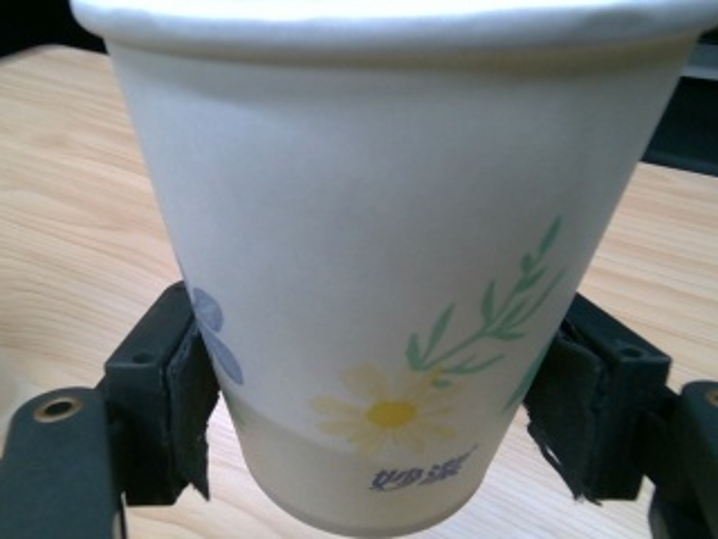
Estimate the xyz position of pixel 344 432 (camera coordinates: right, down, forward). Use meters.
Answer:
(-0.002, 0.021, 0.062)

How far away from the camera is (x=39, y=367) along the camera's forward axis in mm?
224

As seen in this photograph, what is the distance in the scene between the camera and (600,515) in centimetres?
18.7

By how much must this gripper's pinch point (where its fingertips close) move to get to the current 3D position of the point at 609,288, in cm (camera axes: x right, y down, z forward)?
(13.7, 0.4, 16.6)

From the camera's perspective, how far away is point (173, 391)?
6.6 centimetres

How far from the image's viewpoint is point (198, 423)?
7.7 centimetres

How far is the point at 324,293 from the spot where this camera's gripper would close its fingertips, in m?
0.064

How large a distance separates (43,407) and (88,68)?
1.943ft

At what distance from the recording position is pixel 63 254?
28.6 cm

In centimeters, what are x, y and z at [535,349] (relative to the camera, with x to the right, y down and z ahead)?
(2.3, 1.0, 6.5)

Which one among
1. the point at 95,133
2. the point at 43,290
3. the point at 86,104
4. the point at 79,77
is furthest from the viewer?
the point at 79,77

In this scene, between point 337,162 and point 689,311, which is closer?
point 337,162

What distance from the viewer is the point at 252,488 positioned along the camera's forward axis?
0.187 m

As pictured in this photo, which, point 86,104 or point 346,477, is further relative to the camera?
point 86,104

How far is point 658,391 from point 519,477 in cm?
14.2

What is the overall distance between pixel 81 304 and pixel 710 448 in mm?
275

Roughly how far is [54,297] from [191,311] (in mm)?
227

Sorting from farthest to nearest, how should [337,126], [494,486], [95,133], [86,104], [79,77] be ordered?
1. [79,77]
2. [86,104]
3. [95,133]
4. [494,486]
5. [337,126]

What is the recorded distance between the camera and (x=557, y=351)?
82mm

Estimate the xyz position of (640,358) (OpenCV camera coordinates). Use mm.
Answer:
(39, 12, 71)

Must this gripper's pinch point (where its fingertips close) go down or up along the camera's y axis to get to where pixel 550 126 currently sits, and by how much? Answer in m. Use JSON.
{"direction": "up", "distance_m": 0.018}

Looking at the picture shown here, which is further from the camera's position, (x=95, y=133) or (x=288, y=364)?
(x=95, y=133)

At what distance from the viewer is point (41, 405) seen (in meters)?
0.060

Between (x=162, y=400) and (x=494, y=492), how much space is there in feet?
0.535

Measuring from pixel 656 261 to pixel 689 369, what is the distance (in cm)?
8.0

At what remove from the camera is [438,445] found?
66 mm

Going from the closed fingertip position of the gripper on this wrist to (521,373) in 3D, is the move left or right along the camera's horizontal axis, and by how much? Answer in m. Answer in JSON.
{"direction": "right", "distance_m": 0.021}
